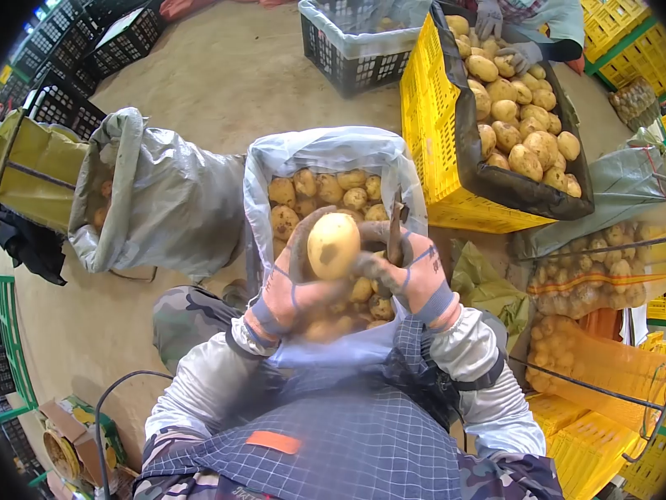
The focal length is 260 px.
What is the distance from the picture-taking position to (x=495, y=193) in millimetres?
406

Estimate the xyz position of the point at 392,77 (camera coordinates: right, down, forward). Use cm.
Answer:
(22.9, -70.6, 85.8)

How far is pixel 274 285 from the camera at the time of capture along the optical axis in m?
0.278

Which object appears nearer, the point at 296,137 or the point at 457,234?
the point at 296,137

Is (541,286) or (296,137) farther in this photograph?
(541,286)

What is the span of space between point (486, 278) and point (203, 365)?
0.744 metres

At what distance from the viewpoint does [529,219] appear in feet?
1.797

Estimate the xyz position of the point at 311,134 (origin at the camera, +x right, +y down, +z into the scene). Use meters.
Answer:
(-0.047, -0.243, 0.504)

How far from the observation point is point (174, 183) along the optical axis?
42.6cm

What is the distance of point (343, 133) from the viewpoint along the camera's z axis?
49.8 centimetres

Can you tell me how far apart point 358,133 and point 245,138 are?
55.0cm

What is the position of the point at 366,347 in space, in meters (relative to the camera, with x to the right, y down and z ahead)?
(0.067, 0.199, 0.497)

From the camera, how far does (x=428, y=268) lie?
0.257 metres

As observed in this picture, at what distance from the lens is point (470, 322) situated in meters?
0.253

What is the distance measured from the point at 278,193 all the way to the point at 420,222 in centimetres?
34.9

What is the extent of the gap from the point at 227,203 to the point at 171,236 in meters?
0.191

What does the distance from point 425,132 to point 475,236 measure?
42.2cm

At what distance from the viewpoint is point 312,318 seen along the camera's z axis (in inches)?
25.44

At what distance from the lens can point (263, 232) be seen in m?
0.520

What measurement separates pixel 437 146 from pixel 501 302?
483 millimetres
